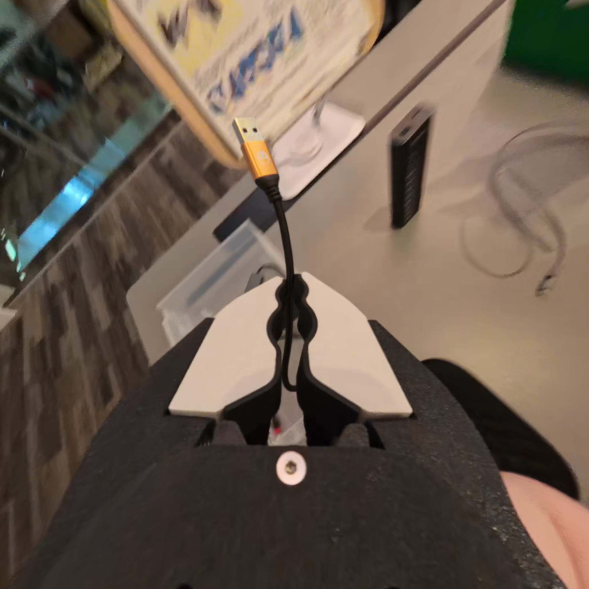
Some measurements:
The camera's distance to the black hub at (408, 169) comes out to 12in.
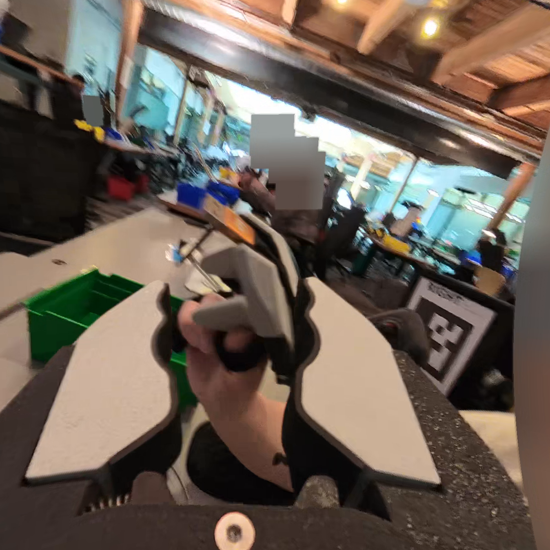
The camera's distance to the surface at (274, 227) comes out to 95in.
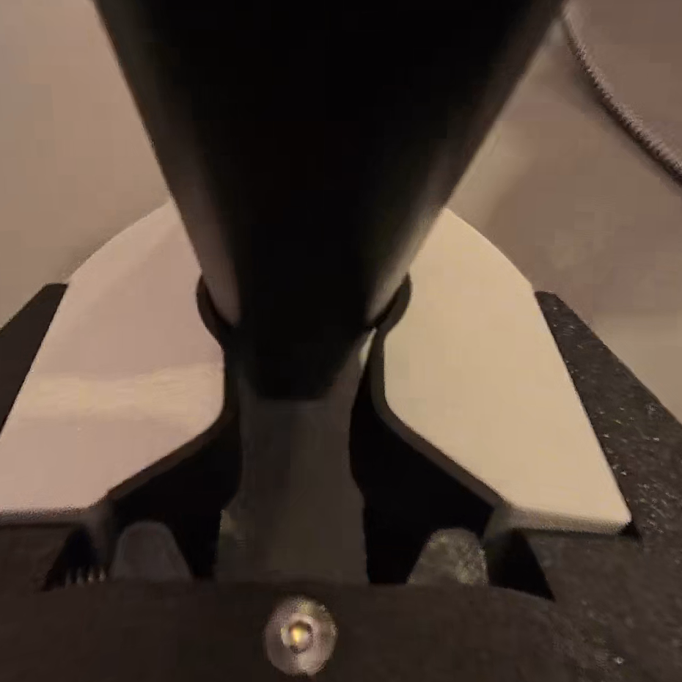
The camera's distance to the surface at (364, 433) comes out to 4in.
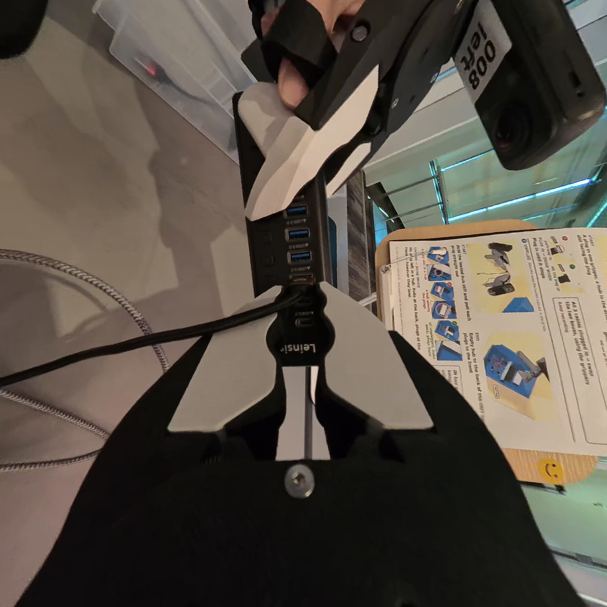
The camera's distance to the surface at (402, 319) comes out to 14in.
